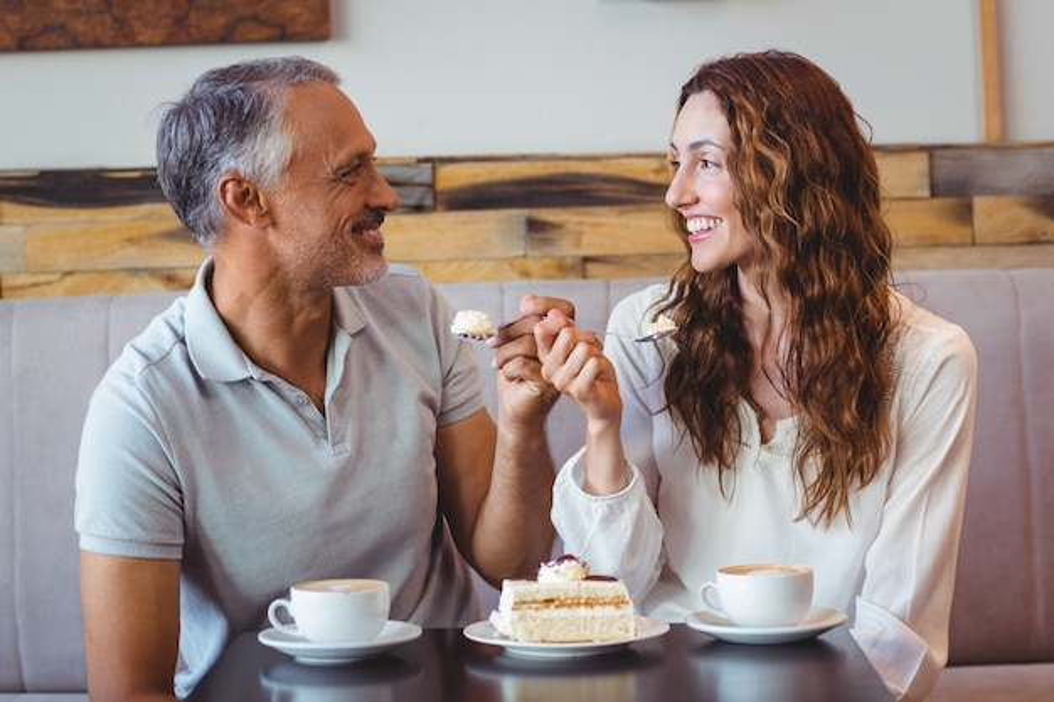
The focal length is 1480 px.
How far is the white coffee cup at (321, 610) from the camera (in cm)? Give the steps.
Edge pixels: (267, 609), (390, 609)
Actual size ≈ 10.8 cm
Apparent size = 390 - 267 = 123 px
Depth = focal length × actual size / apparent size = 1480 × 10.8 / 123 = 130.0 cm
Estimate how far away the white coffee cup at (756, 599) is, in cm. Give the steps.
Edge pixels: (699, 594), (813, 594)
Actual size ≈ 10.0 cm
Apparent size = 813 - 699 = 114 px
Depth = focal length × actual size / apparent size = 1480 × 10.0 / 114 = 129.8 cm
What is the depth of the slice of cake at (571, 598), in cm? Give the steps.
Edge pixels: (489, 617), (635, 617)
Actual size ≈ 12.9 cm
Apparent size = 635 - 489 = 146 px
Depth = focal length × actual size / apparent size = 1480 × 12.9 / 146 = 130.8 cm
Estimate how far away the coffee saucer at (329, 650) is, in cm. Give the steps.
Edge pixels: (259, 643), (422, 633)
Actual size ≈ 14.4 cm
Apparent size = √((422 - 259)² + (643 - 633)²) = 163 px
Depth = focal length × actual size / apparent size = 1480 × 14.4 / 163 = 130.7 cm
